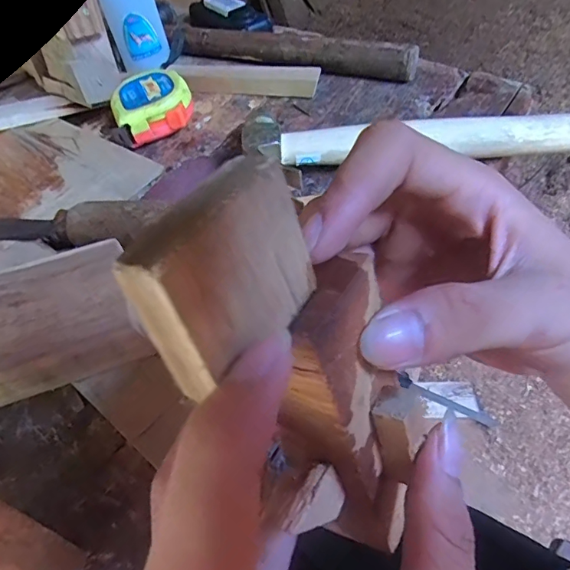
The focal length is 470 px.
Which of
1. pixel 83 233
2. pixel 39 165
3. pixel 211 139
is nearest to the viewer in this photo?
pixel 83 233

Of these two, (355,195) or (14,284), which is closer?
(355,195)

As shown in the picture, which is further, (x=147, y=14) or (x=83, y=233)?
(x=147, y=14)

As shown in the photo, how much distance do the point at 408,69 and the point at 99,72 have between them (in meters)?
0.27

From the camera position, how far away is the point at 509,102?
40.8 centimetres

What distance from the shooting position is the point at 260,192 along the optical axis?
9.7 cm

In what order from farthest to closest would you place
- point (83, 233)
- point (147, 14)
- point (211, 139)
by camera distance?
point (147, 14) > point (211, 139) > point (83, 233)

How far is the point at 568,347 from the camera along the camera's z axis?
6.00 inches

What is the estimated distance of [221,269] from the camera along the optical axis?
9.0 cm

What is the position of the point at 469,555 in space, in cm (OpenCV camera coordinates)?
(4.9, 7.2, 12.6)

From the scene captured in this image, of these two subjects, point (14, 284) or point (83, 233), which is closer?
point (14, 284)

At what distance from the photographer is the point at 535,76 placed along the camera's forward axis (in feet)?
8.08

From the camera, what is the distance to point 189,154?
1.302 ft

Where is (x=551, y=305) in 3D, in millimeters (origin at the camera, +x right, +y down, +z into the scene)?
(83, 6, 146)

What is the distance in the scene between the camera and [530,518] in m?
1.04

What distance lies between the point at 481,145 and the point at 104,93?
31.4 cm

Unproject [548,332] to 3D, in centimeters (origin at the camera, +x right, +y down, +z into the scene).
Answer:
(8.1, 1.4, 14.4)

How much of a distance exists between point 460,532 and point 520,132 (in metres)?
0.30

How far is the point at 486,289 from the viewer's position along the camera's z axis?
0.14 meters

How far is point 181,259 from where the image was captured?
79 millimetres

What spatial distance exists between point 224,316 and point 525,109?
15.96 inches

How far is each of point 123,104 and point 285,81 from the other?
0.15m

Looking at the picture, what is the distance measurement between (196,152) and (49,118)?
0.493 feet
